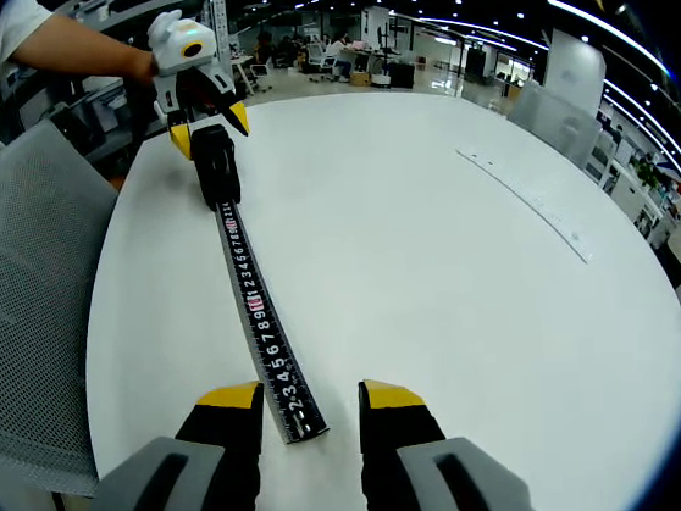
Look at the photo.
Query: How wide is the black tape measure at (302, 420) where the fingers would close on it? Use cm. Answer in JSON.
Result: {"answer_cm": 2.5}
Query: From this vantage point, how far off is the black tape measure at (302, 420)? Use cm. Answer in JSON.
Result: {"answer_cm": 12.7}
